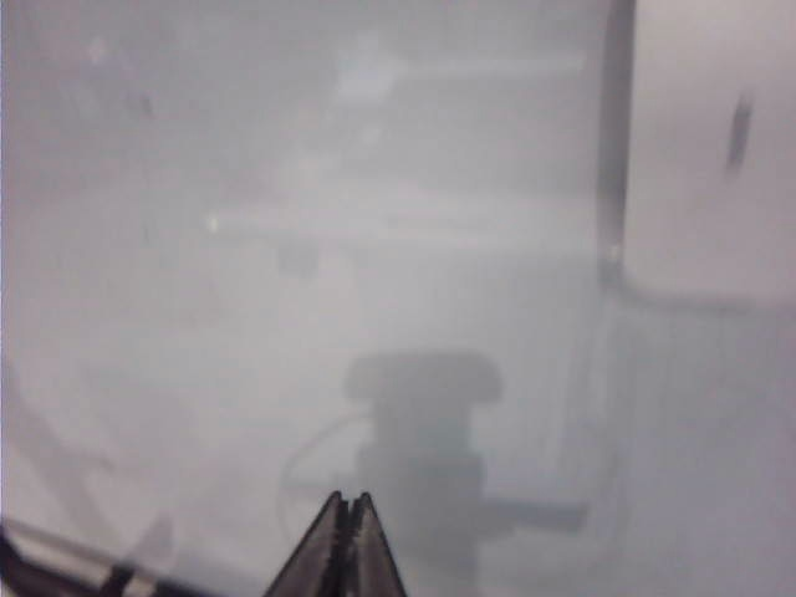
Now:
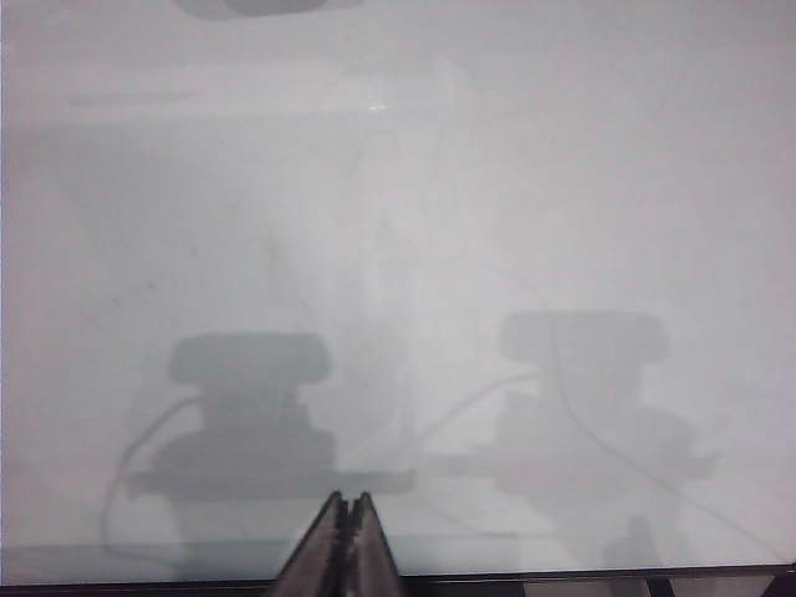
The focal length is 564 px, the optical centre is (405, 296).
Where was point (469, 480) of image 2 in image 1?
out of view
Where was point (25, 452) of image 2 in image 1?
hidden
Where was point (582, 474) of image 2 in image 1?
out of view
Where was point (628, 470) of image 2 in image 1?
out of view
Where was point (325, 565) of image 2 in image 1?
on the gripper
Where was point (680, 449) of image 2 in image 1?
out of view
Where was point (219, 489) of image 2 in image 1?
out of view
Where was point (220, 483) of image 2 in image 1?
out of view
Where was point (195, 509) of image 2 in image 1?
out of view
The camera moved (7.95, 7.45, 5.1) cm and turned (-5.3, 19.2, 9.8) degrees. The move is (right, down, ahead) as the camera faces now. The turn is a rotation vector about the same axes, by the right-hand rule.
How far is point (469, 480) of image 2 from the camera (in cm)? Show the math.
Match in image 1: out of view, so can't triangulate
Depth: about 29.8 cm
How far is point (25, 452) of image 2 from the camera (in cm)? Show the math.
Match in image 1: hidden, so can't triangulate
Depth: about 29.6 cm
